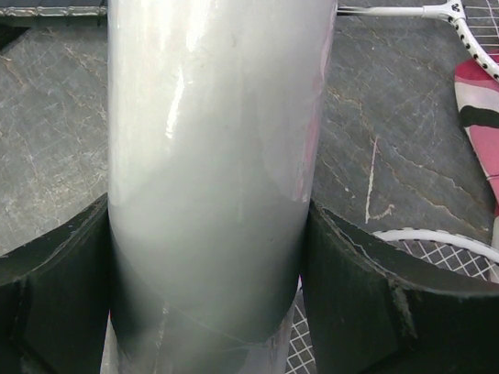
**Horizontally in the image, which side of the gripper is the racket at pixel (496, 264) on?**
Right

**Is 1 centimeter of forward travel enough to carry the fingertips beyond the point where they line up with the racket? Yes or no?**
No

